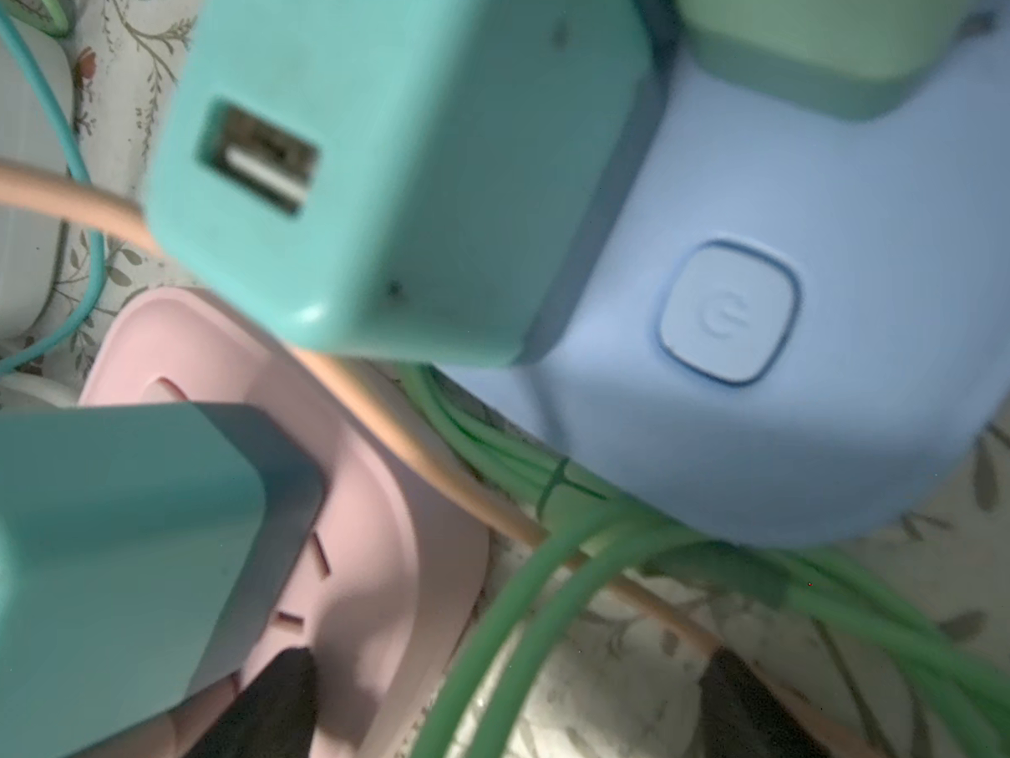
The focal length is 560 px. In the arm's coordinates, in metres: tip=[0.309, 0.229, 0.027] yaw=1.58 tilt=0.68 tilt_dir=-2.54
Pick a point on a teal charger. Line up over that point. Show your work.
Teal charger: pixel (90, 547)
Where the gripper would land: (505, 680)
Gap right in the image ≈ -0.029 m
Gap up in the image ≈ 0.028 m
Image right, in the arm's axes = (cos(yaw), sin(yaw)) = (cos(1.58), sin(1.58)) = (-0.009, 1.000)
Image up, in the arm's axes = (-sin(yaw), cos(yaw)) = (-1.000, -0.009)
Move = gap right · image right + gap up · image up = -0.029 · (-0.009, 1.000) + 0.028 · (-1.000, -0.009) = (-0.028, -0.029) m
New position = tip + move = (0.309, 0.229) + (-0.028, -0.029) = (0.281, 0.200) m
Length of the move = √((-0.028)² + (-0.029)²) = 0.040 m
Lined up before the move (within 0.02 m)? 0.040 ≥ 0.02, so no
